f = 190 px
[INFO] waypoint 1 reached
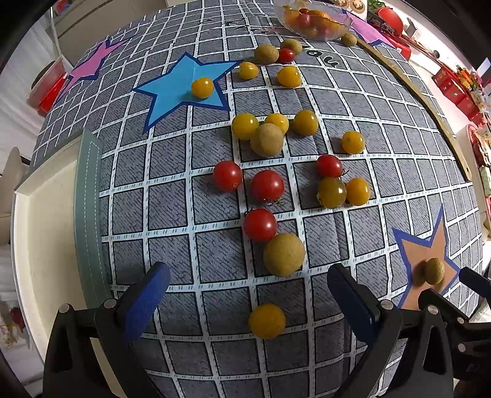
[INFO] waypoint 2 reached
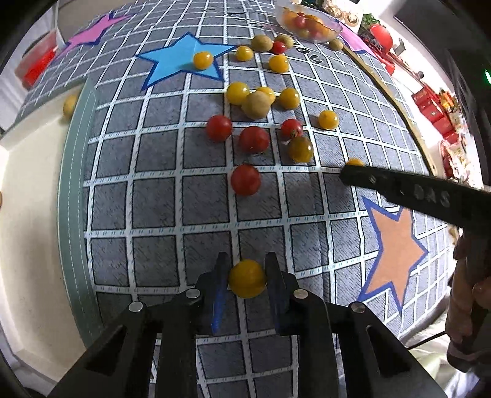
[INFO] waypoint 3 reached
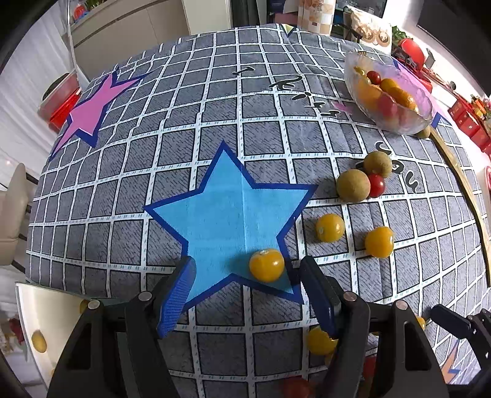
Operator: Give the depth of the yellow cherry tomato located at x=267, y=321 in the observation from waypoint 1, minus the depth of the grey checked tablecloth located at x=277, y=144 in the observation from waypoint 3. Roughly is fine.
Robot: -5 centimeters
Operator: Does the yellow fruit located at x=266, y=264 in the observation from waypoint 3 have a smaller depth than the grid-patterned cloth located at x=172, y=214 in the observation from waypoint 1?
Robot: Yep
